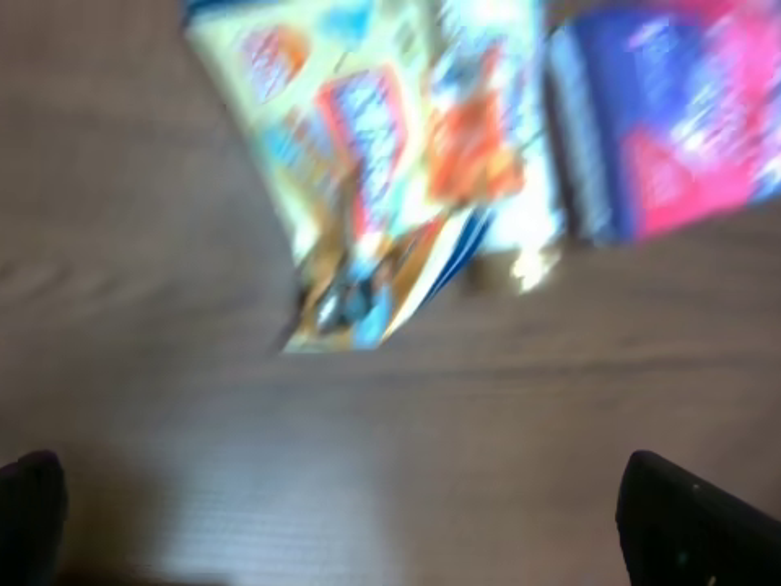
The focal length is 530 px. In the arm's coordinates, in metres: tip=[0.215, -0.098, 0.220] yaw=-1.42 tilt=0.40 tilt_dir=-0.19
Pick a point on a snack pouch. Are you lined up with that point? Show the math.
Snack pouch: pixel (679, 72)
Where the gripper would land: (276, 317)
Offset right in the picture ≈ 0.212 m
Offset up in the picture ≈ 0.140 m
Picture right, in the arm's axes = (cos(yaw), sin(yaw)) = (cos(-1.42), sin(-1.42)) = (0.150, -0.989)
Picture up, in the arm's axes = (-sin(yaw), cos(yaw)) = (0.989, 0.150)
Move = offset right · picture right + offset up · picture up = 0.212 · (0.150, -0.989) + 0.140 · (0.989, 0.150) = (0.170, -0.189) m
Target = tip + move = (0.215, -0.098) + (0.170, -0.189) = (0.385, -0.287) m
Length of the move = √(0.170² + (-0.189)²) = 0.254 m
Lined up (within 0.02 m)? 0.254 ≥ 0.02, so no
